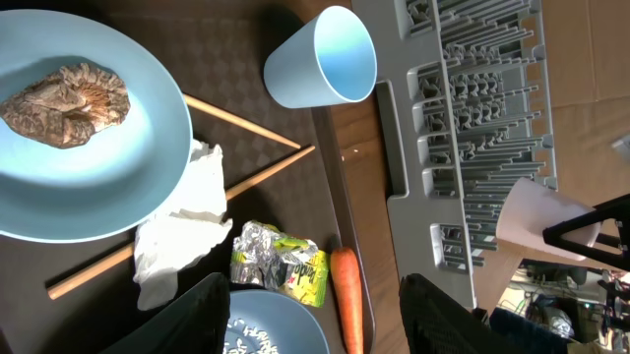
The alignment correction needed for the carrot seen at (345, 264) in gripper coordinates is 0.029 m to the right and 0.158 m down.
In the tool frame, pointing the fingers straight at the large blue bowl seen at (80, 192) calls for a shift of 0.148 m to the left and 0.023 m down.
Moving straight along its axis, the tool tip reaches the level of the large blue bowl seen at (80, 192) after 0.103 m.
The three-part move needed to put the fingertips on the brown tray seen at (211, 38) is 0.090 m to the left, 0.059 m up and 0.222 m forward.
